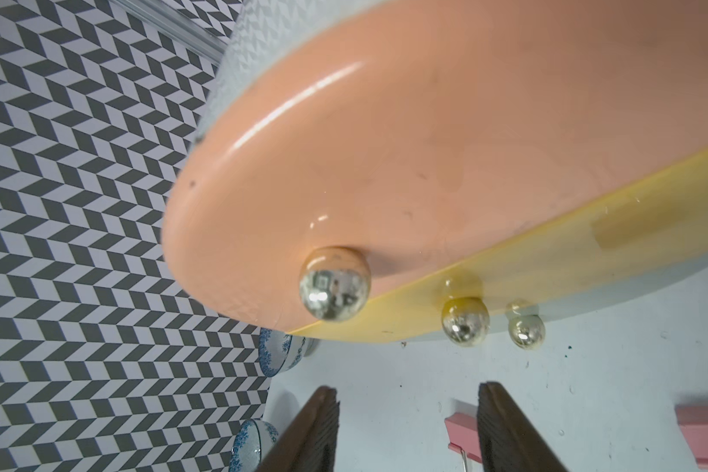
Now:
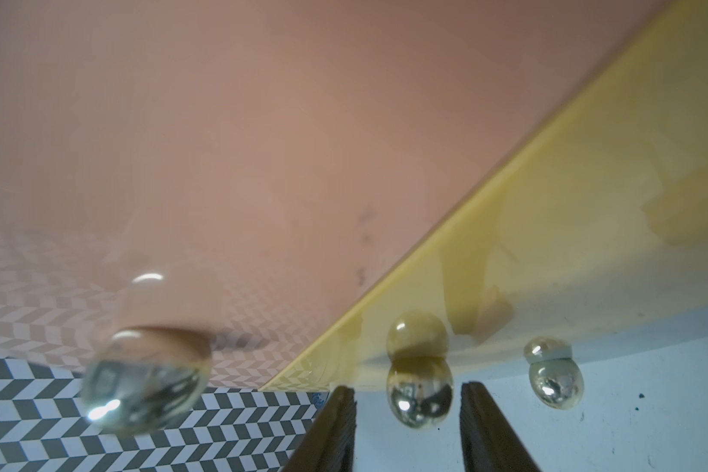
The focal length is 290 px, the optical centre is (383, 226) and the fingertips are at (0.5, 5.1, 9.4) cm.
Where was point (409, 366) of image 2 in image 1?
[461, 304]
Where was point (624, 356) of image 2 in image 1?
[568, 317]
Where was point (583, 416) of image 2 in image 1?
[528, 364]
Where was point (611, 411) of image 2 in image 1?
[548, 358]
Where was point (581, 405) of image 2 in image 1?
[536, 351]
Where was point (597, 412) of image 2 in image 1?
[539, 360]
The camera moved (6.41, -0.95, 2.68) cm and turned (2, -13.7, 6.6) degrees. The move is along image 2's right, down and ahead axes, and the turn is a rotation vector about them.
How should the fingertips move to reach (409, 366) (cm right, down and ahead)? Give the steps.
Same point in image 1: (461, 304)
Lens distortion: small
Corrected for the turn = (461, 304) rotated by (-2, 13.7, -6.6) degrees = (554, 309)
Parallax in x = 554 − 409 = 145 px
Pixels from centre = 554 − 383 = 171 px
Depth = (focal length × move right − pixels from centre × move ahead) / parallax = (290 × 6.41 − 171 × 2.68) / 145 = (1858.9 − 458.28) / 145 = 1400.62 / 145 = 9.7 cm
Right of the camera ≈ 0.9 cm
Down from the camera ≈ 4.4 cm
Offset = (right, down, depth) − fingertips = (0.9, 4.4, 9.7) − (0.5, 5.1, 9.4) = (0.4, -0.7, 0.3) cm
Would the fingertips close on that exact spot? maybe
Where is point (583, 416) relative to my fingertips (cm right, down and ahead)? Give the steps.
Same point in image 1: (528, 364)
Lens distortion: small
Corrected for the turn = (528, 364) rotated by (-2, 13.7, -6.6) degrees = (653, 378)
Parallax in x = 653 − 583 = 70 px
Pixels from centre = 653 − 383 = 270 px
Depth = (focal length × move right − pixels from centre × move ahead) / parallax = (290 × 6.41 − 270 × 2.68) / 70 = (1858.9 − 723.6) / 70 = 1135.3 / 70 = 16.2 cm
Right of the camera ≈ 11.2 cm
Down from the camera ≈ 9.9 cm
Offset = (right, down, depth) − fingertips = (11.2, 9.9, 16.2) − (0.5, 5.1, 9.4) = (10.7, 4.8, 6.8) cm
Would the fingertips close on that exact spot? no
